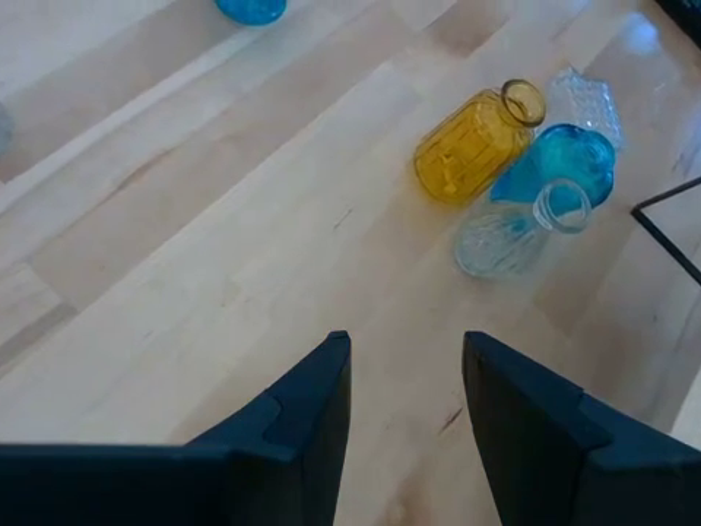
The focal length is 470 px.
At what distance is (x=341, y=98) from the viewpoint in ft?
1.303

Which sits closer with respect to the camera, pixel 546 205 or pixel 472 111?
pixel 546 205

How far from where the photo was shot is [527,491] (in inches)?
2.84

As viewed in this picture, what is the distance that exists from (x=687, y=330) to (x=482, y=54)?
1.097ft

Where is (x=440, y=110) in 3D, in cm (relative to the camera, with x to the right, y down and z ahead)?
(8.1, -13.8, 42.5)

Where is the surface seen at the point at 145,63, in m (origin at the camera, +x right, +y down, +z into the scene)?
(-0.152, -0.148, 0.355)

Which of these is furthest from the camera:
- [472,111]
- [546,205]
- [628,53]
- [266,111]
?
[628,53]

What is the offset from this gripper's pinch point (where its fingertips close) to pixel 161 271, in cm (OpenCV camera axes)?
(-14.0, -1.5, 21.1)

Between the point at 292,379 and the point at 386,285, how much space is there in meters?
0.290

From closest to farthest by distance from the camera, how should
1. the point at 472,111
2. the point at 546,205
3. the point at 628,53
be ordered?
1. the point at 546,205
2. the point at 472,111
3. the point at 628,53

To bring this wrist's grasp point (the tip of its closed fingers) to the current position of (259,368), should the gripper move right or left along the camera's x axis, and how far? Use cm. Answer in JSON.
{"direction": "left", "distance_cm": 7.5}

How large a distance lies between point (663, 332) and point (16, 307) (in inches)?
20.62

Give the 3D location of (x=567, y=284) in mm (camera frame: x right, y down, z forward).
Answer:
(195, 19, 418)

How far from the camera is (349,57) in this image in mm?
410

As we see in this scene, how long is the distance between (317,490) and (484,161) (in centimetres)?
31.0

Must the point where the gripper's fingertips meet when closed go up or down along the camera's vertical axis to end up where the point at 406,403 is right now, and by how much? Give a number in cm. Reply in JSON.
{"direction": "down", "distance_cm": 8.4}

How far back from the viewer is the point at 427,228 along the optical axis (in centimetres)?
39.0

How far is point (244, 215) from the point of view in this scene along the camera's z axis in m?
0.347

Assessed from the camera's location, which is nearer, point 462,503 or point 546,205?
point 546,205

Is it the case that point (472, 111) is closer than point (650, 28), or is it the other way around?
point (472, 111)

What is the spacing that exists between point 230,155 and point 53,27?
0.498ft

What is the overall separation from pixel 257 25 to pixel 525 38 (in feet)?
0.896

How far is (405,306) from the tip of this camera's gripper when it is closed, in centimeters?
25.9

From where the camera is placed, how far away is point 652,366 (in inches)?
16.66

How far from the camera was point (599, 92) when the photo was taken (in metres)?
0.415

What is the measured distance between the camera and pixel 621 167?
47.5cm

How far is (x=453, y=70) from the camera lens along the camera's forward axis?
1.448 ft
